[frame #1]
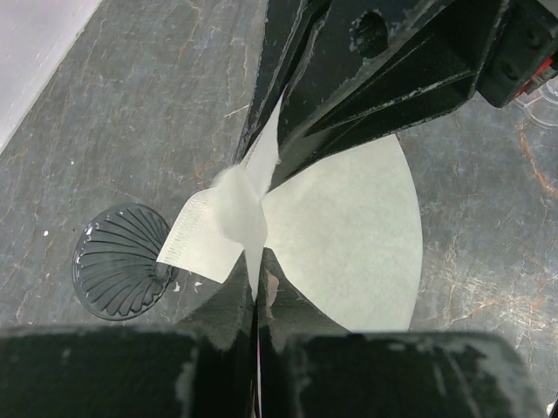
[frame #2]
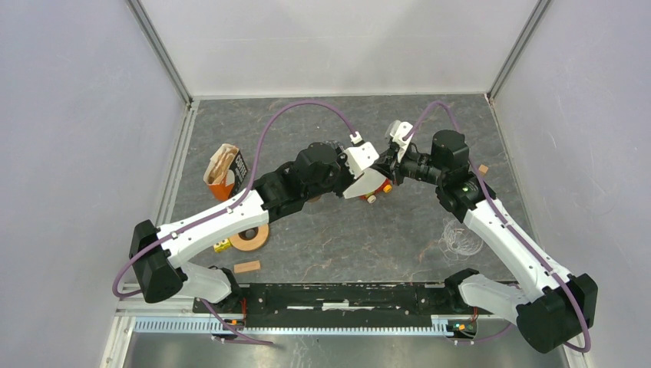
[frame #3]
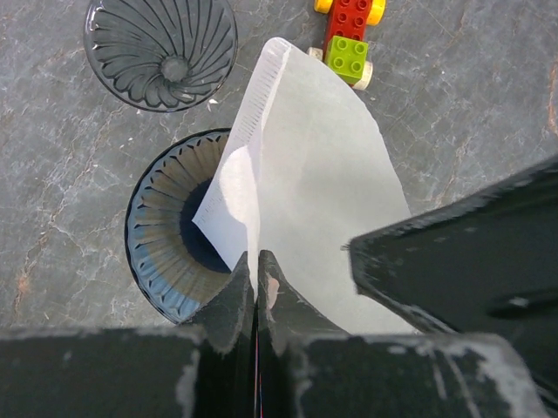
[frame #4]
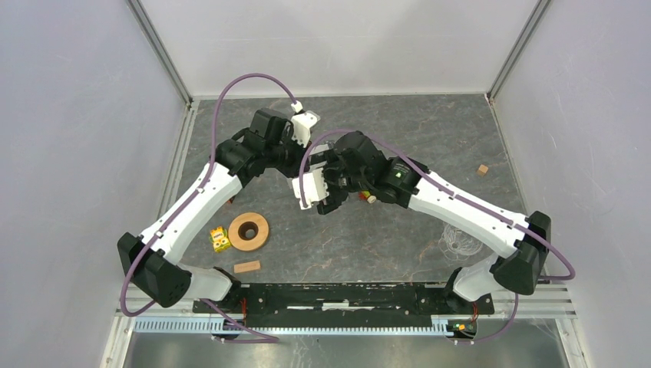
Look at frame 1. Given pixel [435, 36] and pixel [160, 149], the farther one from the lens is pixel [160, 149].
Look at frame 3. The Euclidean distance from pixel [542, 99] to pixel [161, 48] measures 39 cm.
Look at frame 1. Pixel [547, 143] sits 37 cm from the camera.
